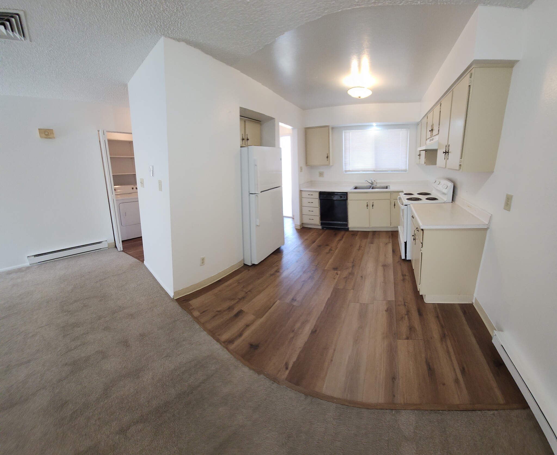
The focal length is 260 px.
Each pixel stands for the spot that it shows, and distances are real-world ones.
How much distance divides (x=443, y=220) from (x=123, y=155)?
5.47 metres

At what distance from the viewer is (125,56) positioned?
2563 millimetres

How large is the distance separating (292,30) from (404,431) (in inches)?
116

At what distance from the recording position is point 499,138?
2097 millimetres

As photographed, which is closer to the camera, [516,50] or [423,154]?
[516,50]

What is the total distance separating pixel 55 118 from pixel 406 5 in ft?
15.6

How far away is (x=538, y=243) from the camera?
5.18ft

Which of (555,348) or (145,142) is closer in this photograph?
(555,348)

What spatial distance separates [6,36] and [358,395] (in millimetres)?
3711

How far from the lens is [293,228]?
5734 millimetres

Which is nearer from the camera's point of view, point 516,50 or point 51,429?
point 51,429

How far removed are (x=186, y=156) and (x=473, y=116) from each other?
2.60 metres

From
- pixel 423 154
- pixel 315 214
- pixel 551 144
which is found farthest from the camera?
pixel 315 214

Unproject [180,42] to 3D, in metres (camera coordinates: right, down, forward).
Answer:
(-0.92, -1.72, 2.40)

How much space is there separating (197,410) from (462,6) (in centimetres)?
330

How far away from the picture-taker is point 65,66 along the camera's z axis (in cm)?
272

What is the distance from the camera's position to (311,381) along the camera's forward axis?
5.49ft

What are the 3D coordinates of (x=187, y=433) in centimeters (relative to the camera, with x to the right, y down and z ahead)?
(-49, 110, 137)

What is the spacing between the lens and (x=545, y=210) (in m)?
1.53

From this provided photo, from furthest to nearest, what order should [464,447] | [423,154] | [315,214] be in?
1. [315,214]
2. [423,154]
3. [464,447]

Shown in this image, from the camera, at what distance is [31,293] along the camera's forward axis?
299cm

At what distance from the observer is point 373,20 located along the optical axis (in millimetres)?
2105

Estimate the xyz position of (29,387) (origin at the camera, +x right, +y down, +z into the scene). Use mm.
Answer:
(-1654, 1061, 1714)
